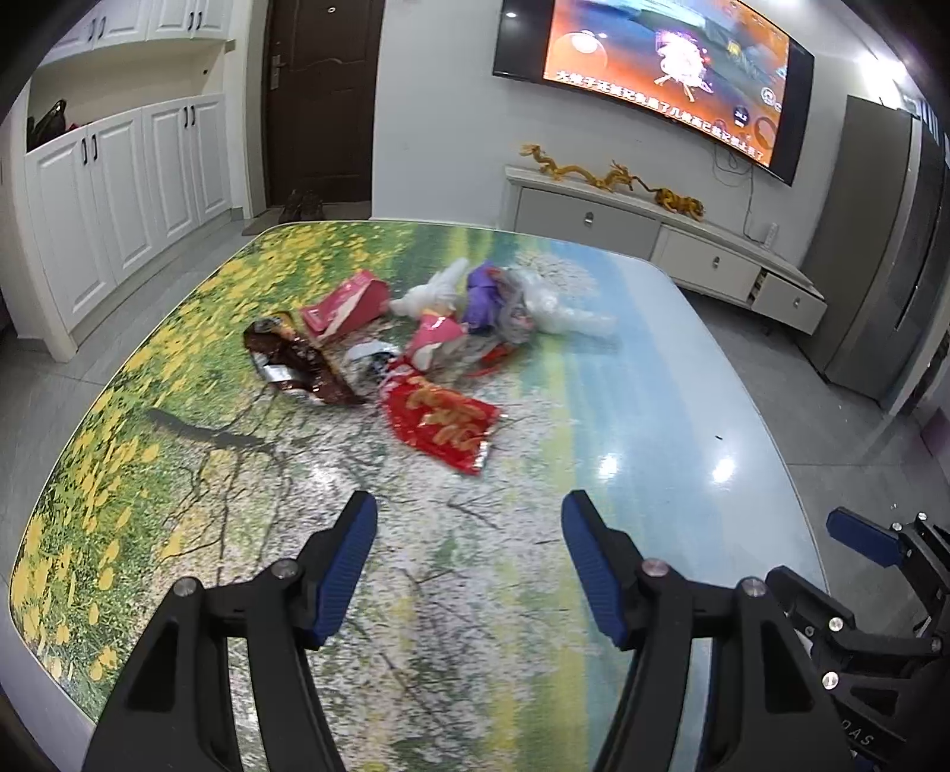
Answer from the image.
How long is the red wrapper @ <446, 424> in actual size?
6.8 cm.
Looking at the picture, what's the actual width of the red wrapper @ <446, 424>?
3.7 cm.
